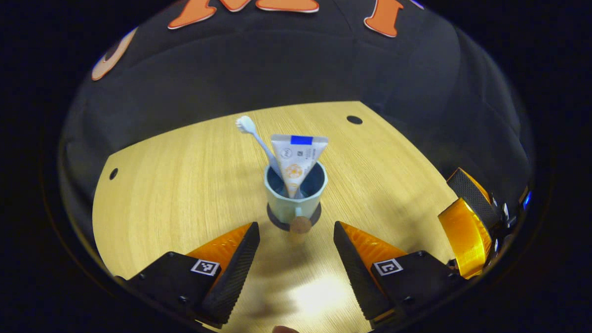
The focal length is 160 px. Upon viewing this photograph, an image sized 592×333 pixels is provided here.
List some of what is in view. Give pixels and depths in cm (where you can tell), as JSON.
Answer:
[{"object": "light wood-grain desktop", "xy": [178, 182], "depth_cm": 27.6}, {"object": "white toothpaste tube", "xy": [295, 160]}, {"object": "white toothbrush", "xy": [251, 130]}, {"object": "pale blue-green ceramic cup", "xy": [285, 209]}]

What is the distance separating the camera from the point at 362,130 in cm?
41.1

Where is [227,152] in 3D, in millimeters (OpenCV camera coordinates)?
(-155, -35, 335)

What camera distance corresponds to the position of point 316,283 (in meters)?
0.178

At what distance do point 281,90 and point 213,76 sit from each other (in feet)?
0.668

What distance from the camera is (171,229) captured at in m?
0.206

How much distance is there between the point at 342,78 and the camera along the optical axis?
1.408 ft

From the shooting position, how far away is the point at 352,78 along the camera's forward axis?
1.419 feet

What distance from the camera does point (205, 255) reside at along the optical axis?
78 millimetres

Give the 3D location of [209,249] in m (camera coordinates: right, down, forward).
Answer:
(-0.063, 0.068, 0.086)

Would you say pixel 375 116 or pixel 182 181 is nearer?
pixel 182 181

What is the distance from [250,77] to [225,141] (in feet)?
0.675

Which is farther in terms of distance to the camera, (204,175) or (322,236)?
(204,175)

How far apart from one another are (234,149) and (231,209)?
0.161 metres

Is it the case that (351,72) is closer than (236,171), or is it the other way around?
(236,171)

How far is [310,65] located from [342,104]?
0.208m

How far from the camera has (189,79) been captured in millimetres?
277

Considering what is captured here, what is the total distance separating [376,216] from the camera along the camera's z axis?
25.1cm
